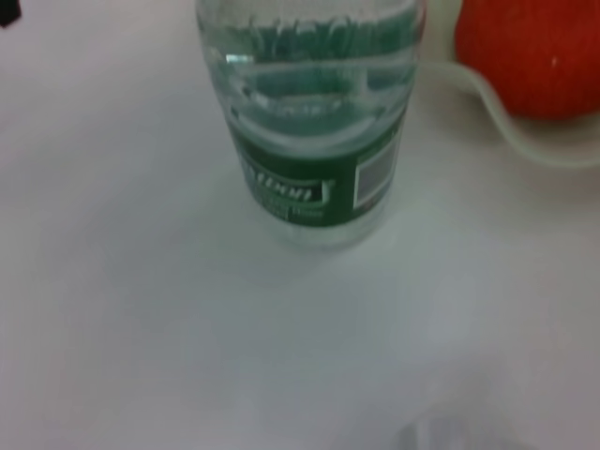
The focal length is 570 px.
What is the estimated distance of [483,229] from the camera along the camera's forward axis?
0.238 m

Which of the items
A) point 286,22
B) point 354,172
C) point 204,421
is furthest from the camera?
point 204,421

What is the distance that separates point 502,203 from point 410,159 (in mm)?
43

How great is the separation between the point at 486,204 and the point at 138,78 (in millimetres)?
172

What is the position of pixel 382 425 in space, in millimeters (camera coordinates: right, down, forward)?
(28, 73, 211)

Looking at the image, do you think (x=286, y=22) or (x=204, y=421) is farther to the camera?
(x=204, y=421)

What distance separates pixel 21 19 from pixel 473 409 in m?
0.282

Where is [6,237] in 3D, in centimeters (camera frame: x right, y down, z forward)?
(-12.9, 0.5, 24.6)

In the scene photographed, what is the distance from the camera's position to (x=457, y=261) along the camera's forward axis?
0.234m

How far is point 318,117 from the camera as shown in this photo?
14.6 cm

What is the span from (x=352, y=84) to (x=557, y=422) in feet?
0.491

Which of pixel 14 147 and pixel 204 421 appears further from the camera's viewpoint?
pixel 14 147

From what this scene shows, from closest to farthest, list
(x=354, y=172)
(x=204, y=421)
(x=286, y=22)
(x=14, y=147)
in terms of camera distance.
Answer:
(x=286, y=22)
(x=354, y=172)
(x=204, y=421)
(x=14, y=147)

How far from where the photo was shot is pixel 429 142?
0.255 meters

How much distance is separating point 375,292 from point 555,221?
81 mm

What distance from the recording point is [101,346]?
0.227 metres

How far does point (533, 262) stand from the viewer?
0.232 meters

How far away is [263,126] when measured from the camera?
0.495ft

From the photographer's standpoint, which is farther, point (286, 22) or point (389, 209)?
point (389, 209)

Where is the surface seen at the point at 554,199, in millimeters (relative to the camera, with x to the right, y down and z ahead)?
(105, -12, 242)

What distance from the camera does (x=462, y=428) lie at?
0.687 feet

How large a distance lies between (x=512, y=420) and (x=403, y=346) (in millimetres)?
46

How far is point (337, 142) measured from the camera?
15.6 centimetres
